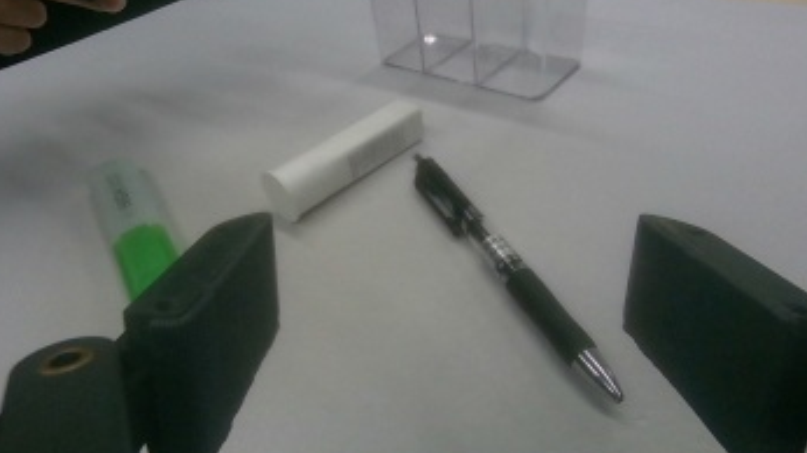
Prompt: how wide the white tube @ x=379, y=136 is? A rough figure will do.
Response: 2 centimeters

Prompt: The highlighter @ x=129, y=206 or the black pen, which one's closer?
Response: the black pen

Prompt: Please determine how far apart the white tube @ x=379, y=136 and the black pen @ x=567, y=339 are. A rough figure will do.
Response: 14 centimeters

